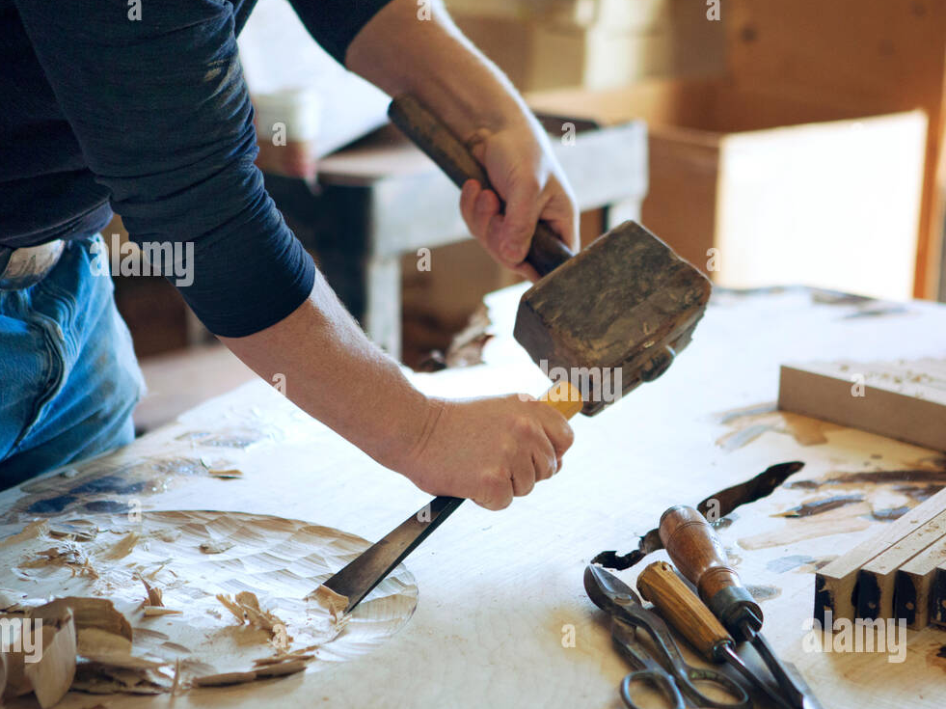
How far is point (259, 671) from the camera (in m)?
1.127
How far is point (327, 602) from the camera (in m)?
1.267
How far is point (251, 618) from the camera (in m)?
1.221
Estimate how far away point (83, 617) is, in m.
1.152
